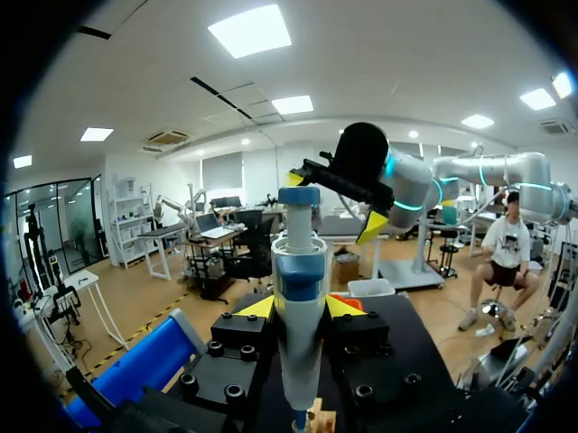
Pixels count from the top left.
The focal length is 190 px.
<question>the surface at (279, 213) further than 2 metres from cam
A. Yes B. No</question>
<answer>A. Yes</answer>
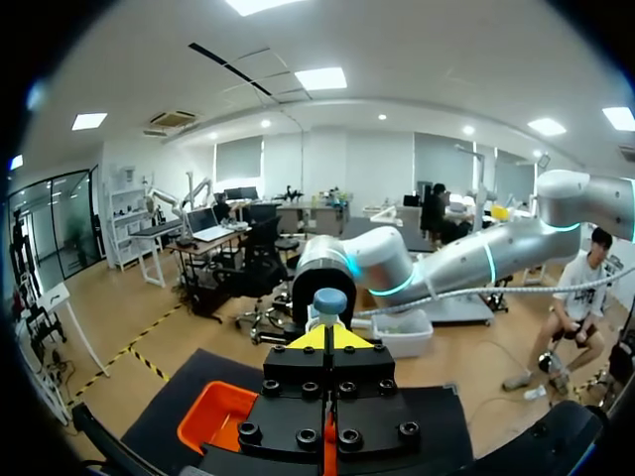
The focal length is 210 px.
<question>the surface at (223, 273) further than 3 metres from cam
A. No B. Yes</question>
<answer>A. No</answer>
